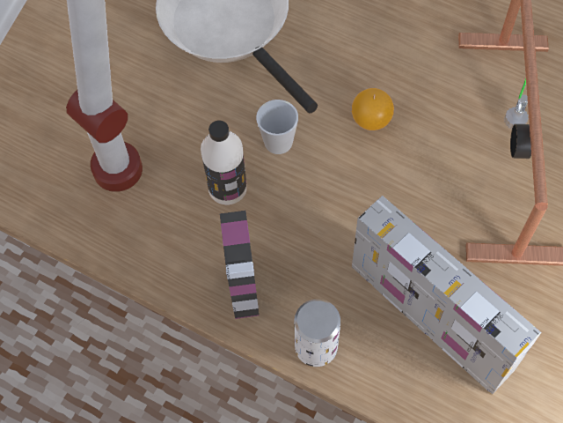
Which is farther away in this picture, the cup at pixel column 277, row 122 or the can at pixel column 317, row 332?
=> cup
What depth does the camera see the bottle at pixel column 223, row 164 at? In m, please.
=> 1.41
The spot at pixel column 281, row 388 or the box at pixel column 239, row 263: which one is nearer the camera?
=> box at pixel column 239, row 263
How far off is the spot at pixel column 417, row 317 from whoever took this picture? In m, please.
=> 1.40
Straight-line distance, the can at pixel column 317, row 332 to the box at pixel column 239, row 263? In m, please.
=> 0.15
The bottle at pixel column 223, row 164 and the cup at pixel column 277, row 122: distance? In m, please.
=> 0.20
